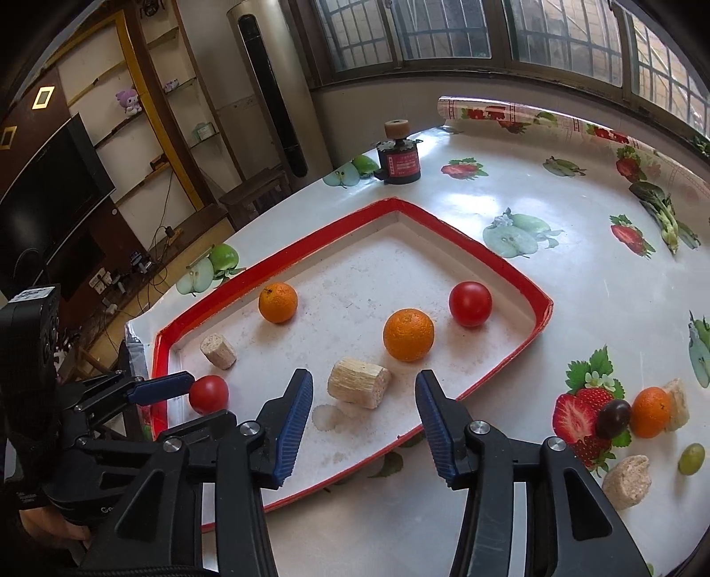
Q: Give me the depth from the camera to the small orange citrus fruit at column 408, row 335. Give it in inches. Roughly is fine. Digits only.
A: 7
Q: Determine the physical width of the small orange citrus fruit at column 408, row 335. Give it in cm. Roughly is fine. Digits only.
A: 3
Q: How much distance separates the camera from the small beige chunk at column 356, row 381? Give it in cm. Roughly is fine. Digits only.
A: 16
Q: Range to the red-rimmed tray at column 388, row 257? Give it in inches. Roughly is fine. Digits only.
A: 10
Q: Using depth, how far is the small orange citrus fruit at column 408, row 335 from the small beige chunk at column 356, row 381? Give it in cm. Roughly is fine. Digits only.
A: 4
